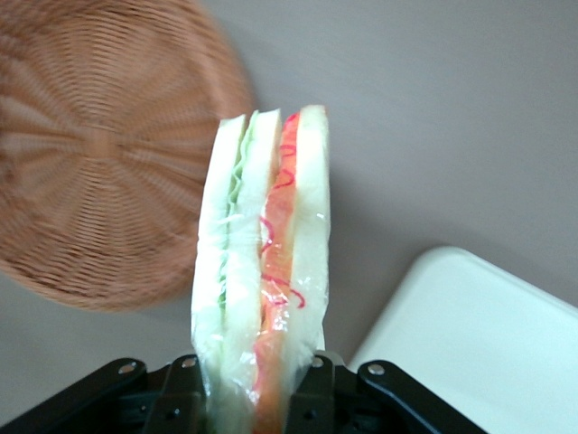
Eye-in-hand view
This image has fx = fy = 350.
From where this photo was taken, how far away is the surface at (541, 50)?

0.275 m

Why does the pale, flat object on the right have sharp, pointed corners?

It doesn't; its visible corner is rounded.

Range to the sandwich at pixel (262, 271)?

0.108 m

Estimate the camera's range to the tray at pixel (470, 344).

0.334 m

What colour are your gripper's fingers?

My gripper's fingers are black.

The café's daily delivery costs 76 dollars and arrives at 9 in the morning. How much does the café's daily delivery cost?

The café's daily delivery costs 76 dollars.

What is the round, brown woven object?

A wicker basket.

